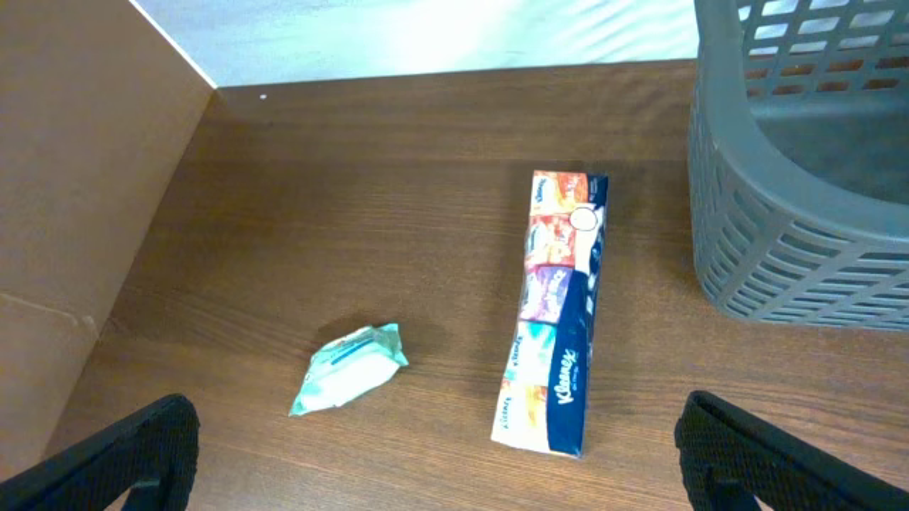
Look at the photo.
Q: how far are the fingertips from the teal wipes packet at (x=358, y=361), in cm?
Distance is 37.2 centimeters.

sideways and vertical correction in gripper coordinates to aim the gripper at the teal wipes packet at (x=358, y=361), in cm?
Move 9.4 centimeters left and 21.7 centimeters down.

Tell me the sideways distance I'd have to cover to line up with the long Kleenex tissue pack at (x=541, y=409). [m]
Just about 0.072 meters right.

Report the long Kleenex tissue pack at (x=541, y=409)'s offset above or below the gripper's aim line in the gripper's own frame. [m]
It's 0.209 meters down.

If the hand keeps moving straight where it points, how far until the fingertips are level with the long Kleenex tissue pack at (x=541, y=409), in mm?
About 217 millimeters along the axis.

